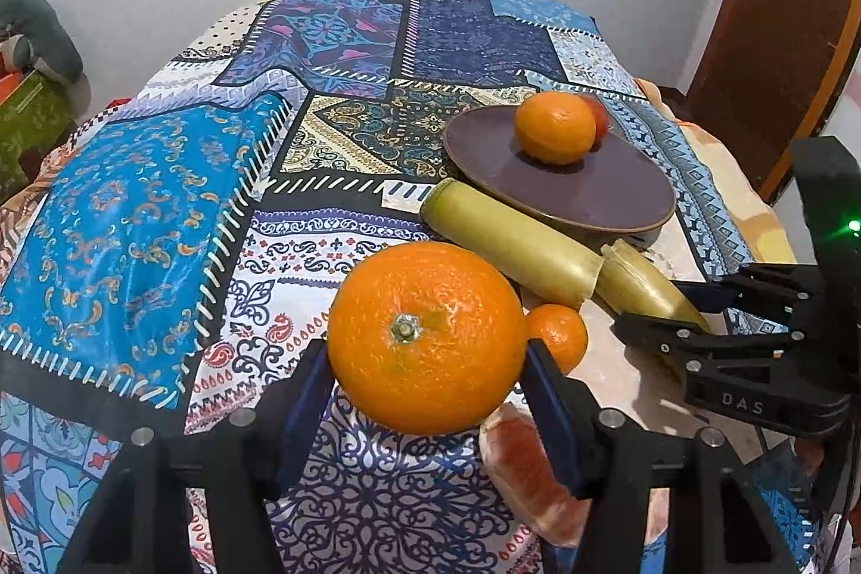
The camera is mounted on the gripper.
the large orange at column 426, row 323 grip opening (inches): 2
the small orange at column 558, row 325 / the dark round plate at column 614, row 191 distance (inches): 6
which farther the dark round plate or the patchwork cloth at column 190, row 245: dark round plate
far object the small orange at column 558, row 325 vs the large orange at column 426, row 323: small orange
